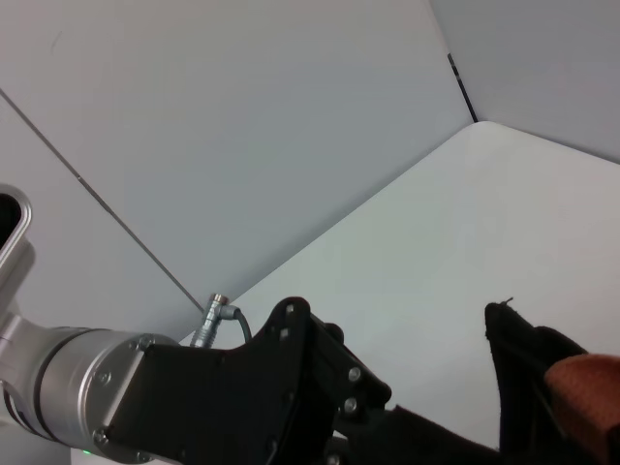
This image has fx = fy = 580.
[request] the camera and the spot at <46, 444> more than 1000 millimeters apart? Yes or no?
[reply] no
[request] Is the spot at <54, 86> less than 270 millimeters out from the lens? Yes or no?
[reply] no
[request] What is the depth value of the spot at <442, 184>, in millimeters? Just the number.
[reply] 650
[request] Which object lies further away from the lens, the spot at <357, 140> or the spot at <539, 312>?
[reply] spot at <357, 140>
